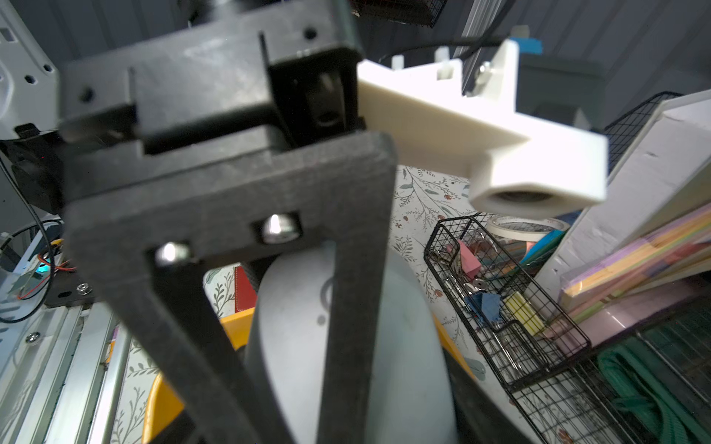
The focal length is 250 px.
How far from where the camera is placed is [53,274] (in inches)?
10.98

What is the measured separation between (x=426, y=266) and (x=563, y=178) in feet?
1.058

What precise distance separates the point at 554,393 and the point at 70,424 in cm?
46.5

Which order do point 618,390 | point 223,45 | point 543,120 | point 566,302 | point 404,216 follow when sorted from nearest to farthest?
point 223,45
point 543,120
point 618,390
point 566,302
point 404,216

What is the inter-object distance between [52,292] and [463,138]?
16.19 inches

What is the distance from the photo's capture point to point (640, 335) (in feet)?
0.555

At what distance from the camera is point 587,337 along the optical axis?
24.1cm

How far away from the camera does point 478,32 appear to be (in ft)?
2.089

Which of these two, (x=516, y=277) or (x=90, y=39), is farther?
(x=90, y=39)

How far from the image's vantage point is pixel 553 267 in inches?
11.47

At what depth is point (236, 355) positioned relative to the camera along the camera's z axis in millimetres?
56

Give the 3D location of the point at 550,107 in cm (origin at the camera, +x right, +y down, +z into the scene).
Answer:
(6.1, -3.0, 7.3)

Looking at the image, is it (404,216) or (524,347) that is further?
(404,216)

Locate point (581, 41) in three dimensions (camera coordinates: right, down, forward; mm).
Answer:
(440, -303, 460)

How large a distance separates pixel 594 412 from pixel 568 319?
4.17 inches

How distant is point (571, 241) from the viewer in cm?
26.7

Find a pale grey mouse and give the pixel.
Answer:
[403, 345]

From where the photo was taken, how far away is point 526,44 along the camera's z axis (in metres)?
0.092
